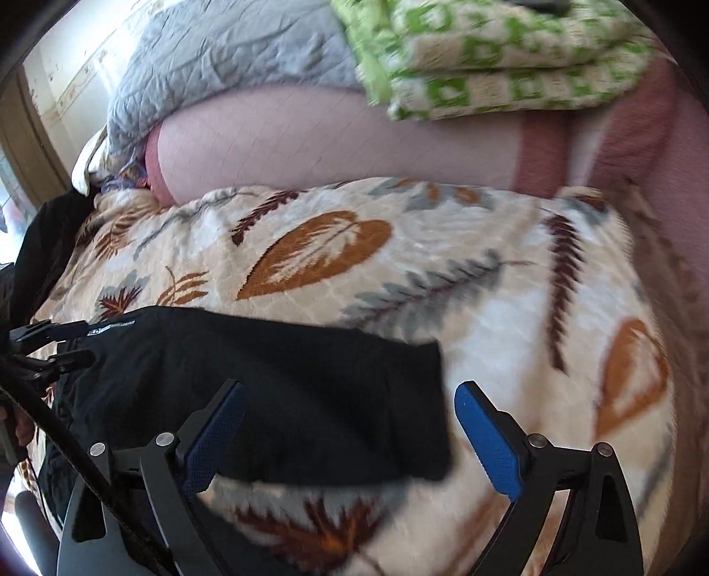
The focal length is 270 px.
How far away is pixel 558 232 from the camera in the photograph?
0.827 ft

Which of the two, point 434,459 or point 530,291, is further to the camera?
point 530,291

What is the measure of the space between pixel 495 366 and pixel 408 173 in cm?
28.9

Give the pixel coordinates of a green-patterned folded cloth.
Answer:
(488,58)

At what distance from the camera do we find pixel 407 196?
1.061 feet

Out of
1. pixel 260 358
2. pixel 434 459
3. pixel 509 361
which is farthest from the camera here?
pixel 260 358

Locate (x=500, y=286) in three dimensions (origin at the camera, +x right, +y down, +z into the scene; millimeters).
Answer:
(134, -17, 218)

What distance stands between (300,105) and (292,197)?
14.0 cm

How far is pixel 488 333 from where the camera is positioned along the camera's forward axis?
191 millimetres

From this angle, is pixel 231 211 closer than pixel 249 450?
No

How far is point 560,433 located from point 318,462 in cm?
18.5

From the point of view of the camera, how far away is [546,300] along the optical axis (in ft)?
0.635

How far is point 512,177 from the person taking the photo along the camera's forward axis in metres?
0.307

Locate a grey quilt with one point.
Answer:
(231,58)

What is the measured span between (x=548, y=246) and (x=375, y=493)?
291mm

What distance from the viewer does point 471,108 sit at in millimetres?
218

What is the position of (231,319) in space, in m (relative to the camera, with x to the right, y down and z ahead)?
(-0.110, 0.013, 0.234)

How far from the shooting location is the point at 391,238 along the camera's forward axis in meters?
0.279

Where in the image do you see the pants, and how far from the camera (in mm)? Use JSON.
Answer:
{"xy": [275, 390], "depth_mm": 185}

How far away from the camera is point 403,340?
8.32 inches
